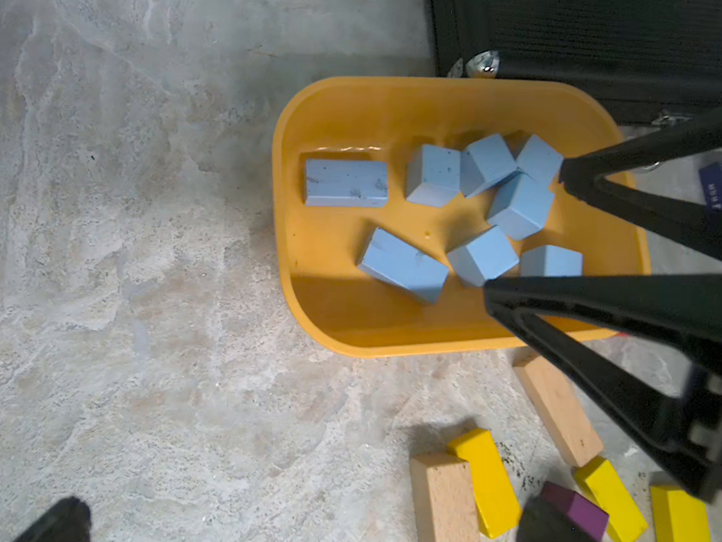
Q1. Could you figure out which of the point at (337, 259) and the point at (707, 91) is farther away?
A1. point at (707, 91)

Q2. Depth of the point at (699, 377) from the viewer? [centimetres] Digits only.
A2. 13.1

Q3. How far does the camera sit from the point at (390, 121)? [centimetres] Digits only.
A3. 31.8

